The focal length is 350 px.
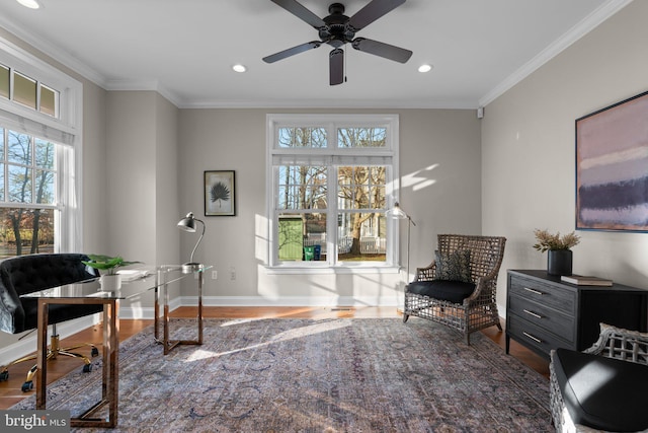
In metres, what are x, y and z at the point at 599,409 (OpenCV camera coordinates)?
(1.10, 0.77, 1.42)

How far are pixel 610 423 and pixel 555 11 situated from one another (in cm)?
280

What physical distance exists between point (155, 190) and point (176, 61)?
145cm

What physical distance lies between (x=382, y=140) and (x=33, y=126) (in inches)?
150

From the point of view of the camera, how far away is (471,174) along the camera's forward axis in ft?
15.7

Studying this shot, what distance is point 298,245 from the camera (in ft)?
16.1

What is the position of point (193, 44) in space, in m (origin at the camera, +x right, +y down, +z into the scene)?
(-1.18, -1.57, 3.23)

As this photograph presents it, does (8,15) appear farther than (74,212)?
No

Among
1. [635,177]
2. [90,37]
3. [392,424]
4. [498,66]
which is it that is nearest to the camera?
[392,424]

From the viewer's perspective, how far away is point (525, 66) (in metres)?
3.65

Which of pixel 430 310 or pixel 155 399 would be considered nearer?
pixel 155 399

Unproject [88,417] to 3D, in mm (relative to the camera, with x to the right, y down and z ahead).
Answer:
(-1361, 1159, 2049)

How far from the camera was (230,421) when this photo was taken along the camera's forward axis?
6.77 feet

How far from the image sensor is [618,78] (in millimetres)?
2582

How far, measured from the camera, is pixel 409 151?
4777mm

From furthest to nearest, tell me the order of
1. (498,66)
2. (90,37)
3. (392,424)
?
(498,66) > (90,37) > (392,424)

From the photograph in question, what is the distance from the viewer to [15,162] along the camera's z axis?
308 cm

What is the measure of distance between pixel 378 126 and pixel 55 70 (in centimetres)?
363

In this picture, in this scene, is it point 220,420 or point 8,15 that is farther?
point 8,15

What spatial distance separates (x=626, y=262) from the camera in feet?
8.24

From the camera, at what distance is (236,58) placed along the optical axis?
3.51 meters

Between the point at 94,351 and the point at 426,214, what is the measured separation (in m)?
3.94

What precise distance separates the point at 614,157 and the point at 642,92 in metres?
0.45
